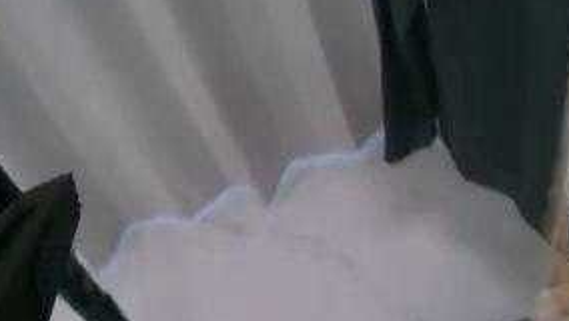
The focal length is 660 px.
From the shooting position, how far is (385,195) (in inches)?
54.59

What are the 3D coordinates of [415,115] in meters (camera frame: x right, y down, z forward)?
(0.172, -0.058, 0.866)

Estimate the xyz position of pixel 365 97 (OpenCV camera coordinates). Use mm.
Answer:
(174, -133, 1418)

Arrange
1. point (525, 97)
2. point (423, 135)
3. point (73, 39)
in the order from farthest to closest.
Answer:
1. point (73, 39)
2. point (423, 135)
3. point (525, 97)

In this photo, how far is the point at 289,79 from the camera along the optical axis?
4.461ft

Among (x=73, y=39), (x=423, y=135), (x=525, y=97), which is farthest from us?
(x=73, y=39)

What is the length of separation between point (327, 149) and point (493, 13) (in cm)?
81.8

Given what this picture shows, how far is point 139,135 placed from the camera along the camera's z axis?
135.4 cm

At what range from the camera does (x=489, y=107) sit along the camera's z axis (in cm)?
78.0

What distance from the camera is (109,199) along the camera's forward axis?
1467 millimetres

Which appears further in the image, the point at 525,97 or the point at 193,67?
the point at 193,67

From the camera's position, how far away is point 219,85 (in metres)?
1.299

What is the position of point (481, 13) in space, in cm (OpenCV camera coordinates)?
(20.7, -15.3, 69.8)

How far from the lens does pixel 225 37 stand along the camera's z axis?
1.264m

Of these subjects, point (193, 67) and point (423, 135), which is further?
point (193, 67)

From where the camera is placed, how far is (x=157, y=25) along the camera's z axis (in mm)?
1201

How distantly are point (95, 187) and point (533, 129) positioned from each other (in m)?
0.979

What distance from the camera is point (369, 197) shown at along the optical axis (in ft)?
4.571

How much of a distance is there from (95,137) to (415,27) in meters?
0.803

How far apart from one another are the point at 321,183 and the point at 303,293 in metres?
0.284

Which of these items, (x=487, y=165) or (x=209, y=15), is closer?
(x=487, y=165)

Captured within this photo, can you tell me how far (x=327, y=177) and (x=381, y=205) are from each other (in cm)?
15.6

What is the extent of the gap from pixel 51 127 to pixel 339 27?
0.601 m
